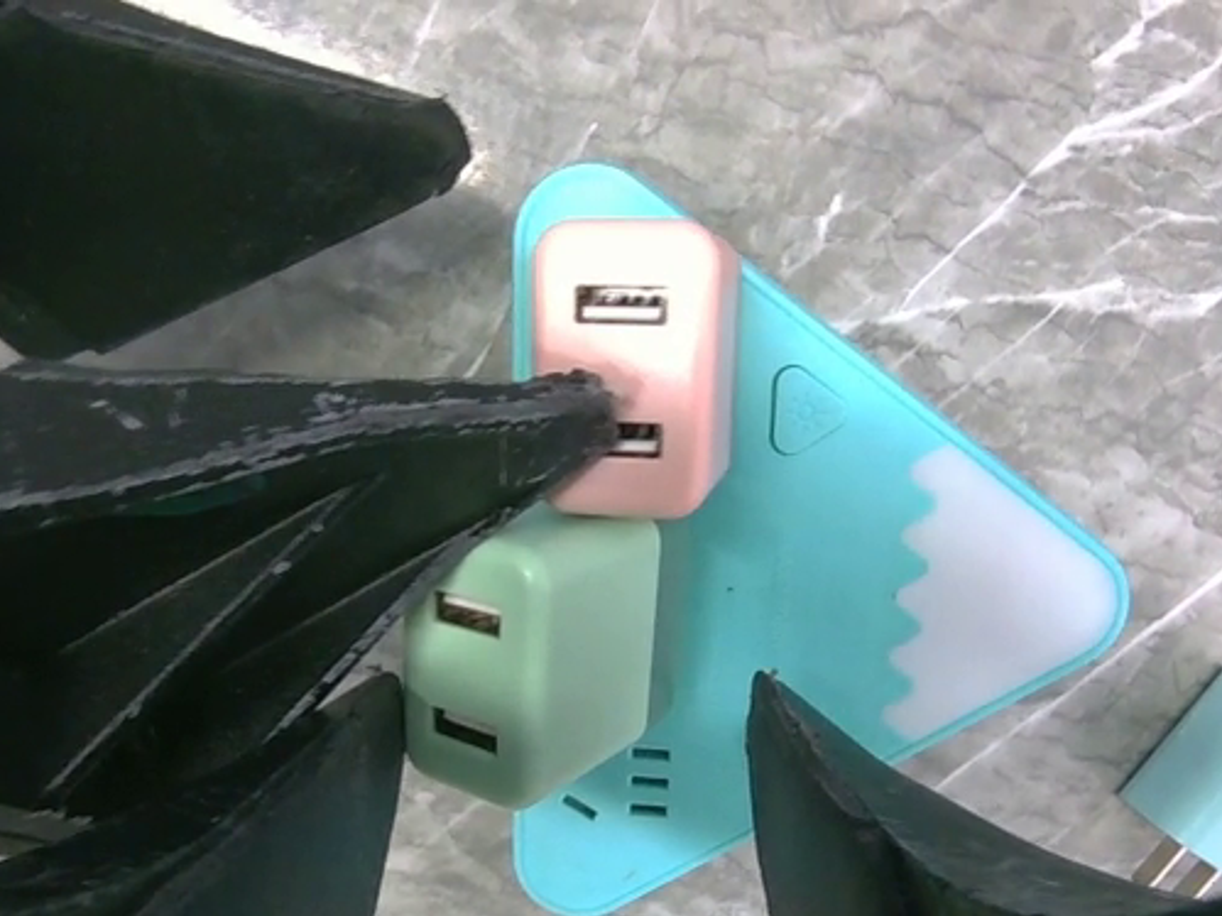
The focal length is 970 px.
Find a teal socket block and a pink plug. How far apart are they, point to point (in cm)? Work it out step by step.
Teal socket block: pixel (532, 679), depth ≈ 12.8 cm
Pink plug: pixel (637, 295), depth ≈ 12.8 cm
Offset in the image plane ≈ 5.3 cm
Depth offset = 12.8 - 12.8 = 0.0 cm
Distance = √(offset in the image plane² + depth offset²) = √(5.3² + 0.0²) = 5.3 cm
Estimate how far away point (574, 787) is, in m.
0.199
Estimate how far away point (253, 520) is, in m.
0.106
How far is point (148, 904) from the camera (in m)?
0.071
